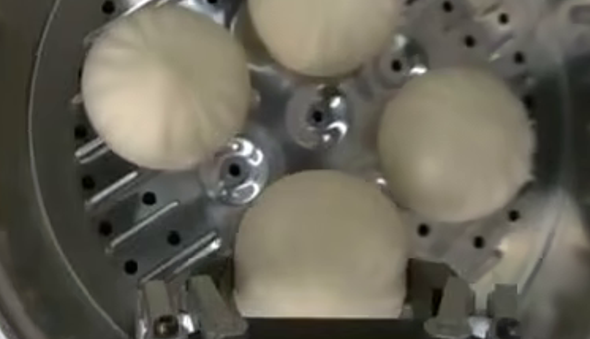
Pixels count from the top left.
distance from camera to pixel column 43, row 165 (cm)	24
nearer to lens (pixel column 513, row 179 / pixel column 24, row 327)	pixel column 24, row 327
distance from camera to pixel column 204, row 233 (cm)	26
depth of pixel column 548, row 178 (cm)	28
